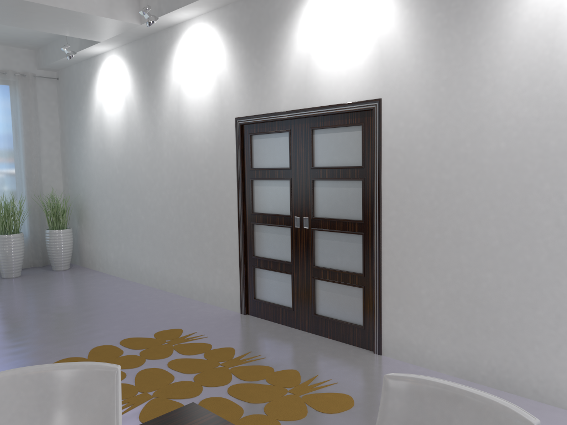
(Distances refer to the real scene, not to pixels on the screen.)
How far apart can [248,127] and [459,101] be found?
2.22 m

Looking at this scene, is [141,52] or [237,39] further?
[141,52]

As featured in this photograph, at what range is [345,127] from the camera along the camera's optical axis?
412cm

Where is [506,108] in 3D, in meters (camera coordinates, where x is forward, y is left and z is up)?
(3.17, -1.44, 0.67)

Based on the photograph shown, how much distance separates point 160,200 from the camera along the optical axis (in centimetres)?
618

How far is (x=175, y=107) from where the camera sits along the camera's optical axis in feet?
19.0

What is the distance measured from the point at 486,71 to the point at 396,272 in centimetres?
159

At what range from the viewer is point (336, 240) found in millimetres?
4284

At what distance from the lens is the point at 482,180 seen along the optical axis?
3.31m

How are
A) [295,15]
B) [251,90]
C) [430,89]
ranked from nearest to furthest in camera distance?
[430,89], [295,15], [251,90]

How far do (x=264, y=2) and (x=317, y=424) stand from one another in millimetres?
3675

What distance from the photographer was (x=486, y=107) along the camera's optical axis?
3257 millimetres

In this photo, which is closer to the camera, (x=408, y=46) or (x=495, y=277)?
(x=495, y=277)

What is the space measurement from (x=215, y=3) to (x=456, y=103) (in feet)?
9.12

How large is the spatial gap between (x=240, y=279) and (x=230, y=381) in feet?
5.58

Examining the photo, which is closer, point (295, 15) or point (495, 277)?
point (495, 277)

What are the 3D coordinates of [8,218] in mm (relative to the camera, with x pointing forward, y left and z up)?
(7079, 3971, -84)

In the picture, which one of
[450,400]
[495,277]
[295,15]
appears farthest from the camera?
[295,15]

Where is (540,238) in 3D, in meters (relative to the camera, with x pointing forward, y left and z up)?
(3.09, -1.61, -0.16)

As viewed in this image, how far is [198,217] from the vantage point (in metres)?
5.64

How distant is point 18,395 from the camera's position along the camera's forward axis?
1.80 metres

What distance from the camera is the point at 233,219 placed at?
519cm

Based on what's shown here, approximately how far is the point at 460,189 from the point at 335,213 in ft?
3.82
